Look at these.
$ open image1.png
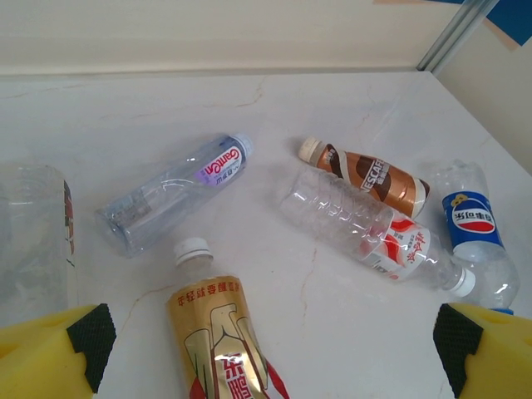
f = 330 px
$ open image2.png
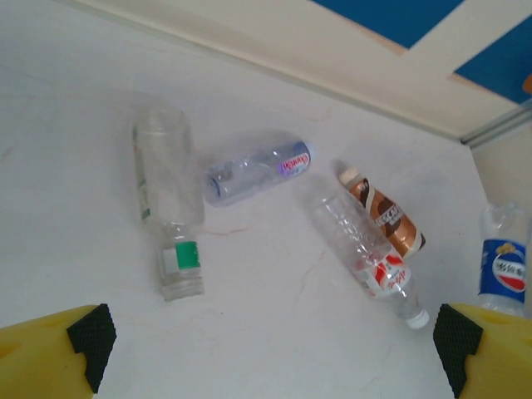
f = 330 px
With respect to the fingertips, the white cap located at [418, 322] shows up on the right side of the frame.
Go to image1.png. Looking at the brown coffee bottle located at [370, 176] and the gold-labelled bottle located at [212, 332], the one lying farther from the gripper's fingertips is the brown coffee bottle.
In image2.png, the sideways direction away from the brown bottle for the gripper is left.
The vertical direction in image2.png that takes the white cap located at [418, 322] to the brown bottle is up.
